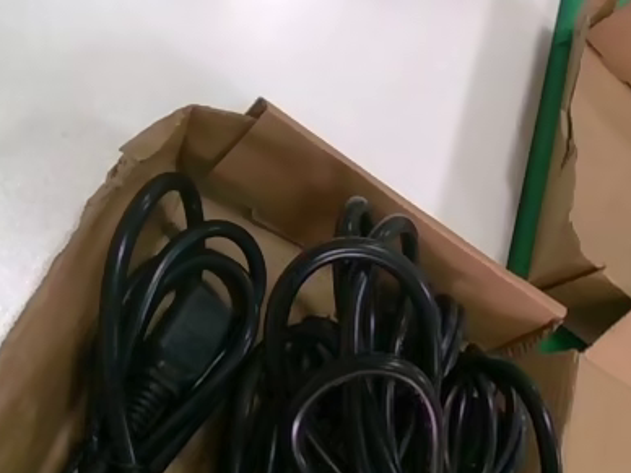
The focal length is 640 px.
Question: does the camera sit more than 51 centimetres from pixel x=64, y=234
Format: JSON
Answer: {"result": false}

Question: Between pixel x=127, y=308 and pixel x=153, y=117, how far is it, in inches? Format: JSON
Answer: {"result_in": 3.9}

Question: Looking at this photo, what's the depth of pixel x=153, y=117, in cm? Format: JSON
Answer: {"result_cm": 28.9}

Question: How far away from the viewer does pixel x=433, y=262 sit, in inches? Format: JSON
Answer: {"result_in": 10.9}

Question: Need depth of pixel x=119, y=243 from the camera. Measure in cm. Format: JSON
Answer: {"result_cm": 21.3}

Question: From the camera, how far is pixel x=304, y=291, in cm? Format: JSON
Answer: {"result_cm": 28.6}

